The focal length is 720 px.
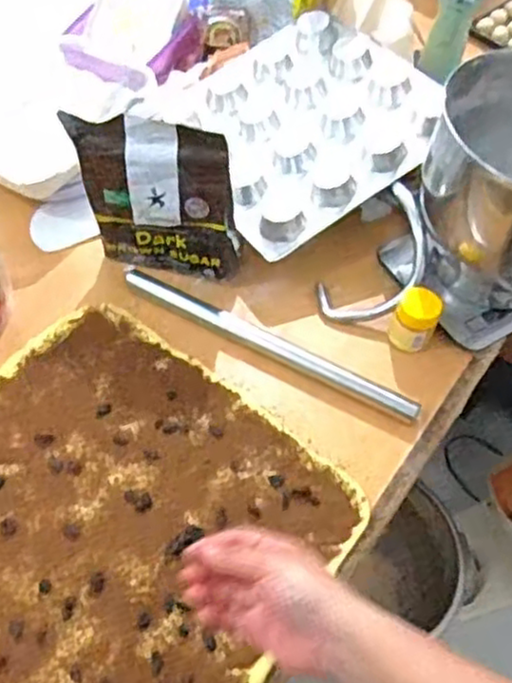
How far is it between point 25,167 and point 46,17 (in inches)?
17.05

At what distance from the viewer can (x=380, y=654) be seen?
1.431ft

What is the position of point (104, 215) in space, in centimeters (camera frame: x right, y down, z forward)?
(-16.2, -13.5, 76.1)

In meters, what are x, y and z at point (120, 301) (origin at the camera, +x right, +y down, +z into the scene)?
(-0.151, -0.044, 0.793)

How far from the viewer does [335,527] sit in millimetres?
669

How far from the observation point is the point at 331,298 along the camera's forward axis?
2.729 ft

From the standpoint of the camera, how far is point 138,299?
31.39 inches

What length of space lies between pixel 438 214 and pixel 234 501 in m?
0.362

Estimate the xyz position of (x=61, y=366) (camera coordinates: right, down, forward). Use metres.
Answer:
(-0.203, 0.026, 0.742)

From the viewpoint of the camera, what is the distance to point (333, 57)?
2.988ft

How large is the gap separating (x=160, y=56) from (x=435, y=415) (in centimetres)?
59.5

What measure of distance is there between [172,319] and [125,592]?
295 mm

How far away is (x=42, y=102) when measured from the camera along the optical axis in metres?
2.016

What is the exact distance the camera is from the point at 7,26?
6.639 feet

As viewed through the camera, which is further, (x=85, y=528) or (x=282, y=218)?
(x=282, y=218)

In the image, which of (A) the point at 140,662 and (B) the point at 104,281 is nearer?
(A) the point at 140,662

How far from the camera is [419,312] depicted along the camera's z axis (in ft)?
2.448

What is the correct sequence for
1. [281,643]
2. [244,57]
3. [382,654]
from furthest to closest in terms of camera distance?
[244,57] > [281,643] > [382,654]

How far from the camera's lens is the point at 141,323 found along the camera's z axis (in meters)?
0.780

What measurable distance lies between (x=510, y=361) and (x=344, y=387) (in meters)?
0.837

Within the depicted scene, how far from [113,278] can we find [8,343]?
13.7 centimetres

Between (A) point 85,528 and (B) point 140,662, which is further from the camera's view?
(A) point 85,528

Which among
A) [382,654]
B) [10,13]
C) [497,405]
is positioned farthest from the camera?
[10,13]
